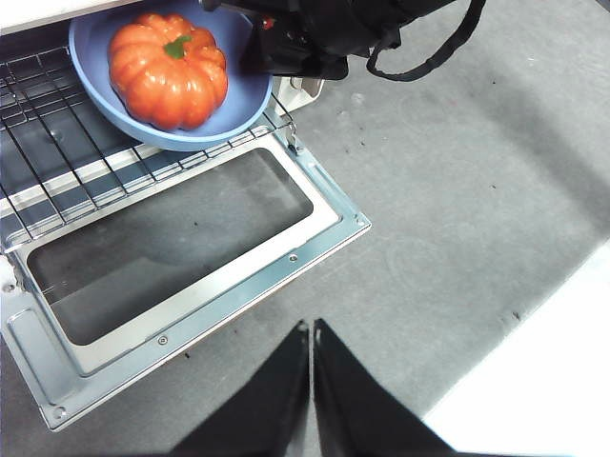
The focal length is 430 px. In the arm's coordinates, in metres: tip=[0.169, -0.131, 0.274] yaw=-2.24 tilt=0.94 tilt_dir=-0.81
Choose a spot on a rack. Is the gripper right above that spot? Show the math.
Rack: pixel (57, 144)
Going straight down, the gripper lands at: (255, 442)
Gap right in the image ~ -0.189 m
Gap up in the image ~ 0.225 m
Image right, in the arm's axes = (cos(yaw), sin(yaw)) = (cos(-2.24), sin(-2.24)) = (-0.620, -0.784)
Image up, in the arm's axes = (-sin(yaw), cos(yaw)) = (0.784, -0.620)
Move = gap right * image right + gap up * image up = -0.189 * (-0.620, -0.784) + 0.225 * (0.784, -0.620) = (0.294, 0.009) m
Goal = tip + move = (0.169, -0.131) + (0.294, 0.009) = (0.463, -0.122) m
Distance to move = sqrt(0.294**2 + 0.009**2) = 0.294 m
Lined up (within 0.02 m)? 0.294 >= 0.02, so no
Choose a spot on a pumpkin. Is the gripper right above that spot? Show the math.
Pumpkin: pixel (167, 69)
Going straight down, the gripper lands at: (255, 442)
Gap right in the image ~ -0.086 m
Gap up in the image ~ 0.215 m
Image right, in the arm's axes = (cos(yaw), sin(yaw)) = (cos(-2.24), sin(-2.24)) = (-0.620, -0.784)
Image up, in the arm's axes = (-sin(yaw), cos(yaw)) = (0.784, -0.620)
Move = gap right * image right + gap up * image up = -0.086 * (-0.620, -0.784) + 0.215 * (0.784, -0.620) = (0.222, -0.066) m
Goal = tip + move = (0.169, -0.131) + (0.222, -0.066) = (0.391, -0.197) m
Distance to move = sqrt(0.222**2 + (-0.066)**2) = 0.232 m
Lined up (within 0.02 m)? 0.232 >= 0.02, so no
